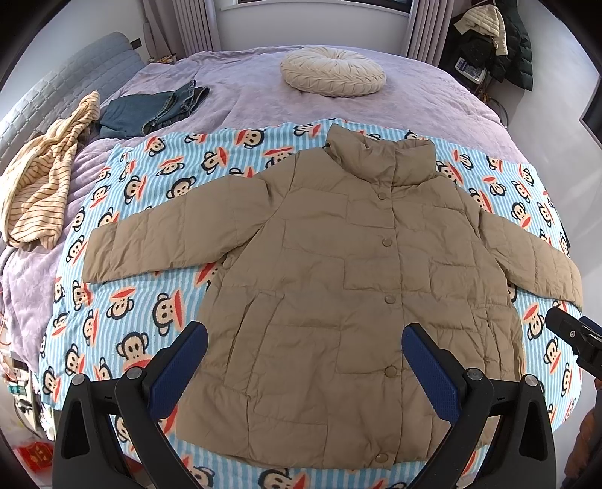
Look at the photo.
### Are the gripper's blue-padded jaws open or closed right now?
They are open.

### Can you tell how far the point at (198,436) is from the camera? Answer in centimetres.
21.9

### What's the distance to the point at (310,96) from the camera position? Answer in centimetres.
60.7

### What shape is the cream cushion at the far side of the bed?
The cream cushion is round.

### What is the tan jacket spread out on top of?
The tan jacket is lying on a blue striped cloth printed with cartoon monkey faces.

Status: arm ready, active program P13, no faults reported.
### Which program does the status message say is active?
The active program is P13.

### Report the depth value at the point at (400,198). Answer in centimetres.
40.9

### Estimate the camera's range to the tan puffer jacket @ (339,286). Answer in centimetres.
32.8

